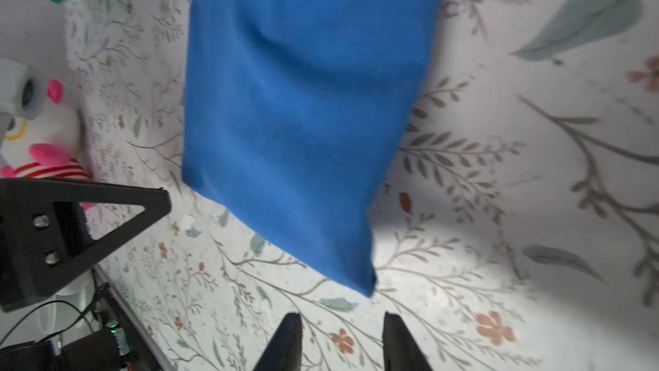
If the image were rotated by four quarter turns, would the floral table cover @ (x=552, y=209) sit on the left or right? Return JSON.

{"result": "right"}

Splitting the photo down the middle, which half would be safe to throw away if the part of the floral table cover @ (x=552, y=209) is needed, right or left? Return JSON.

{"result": "left"}

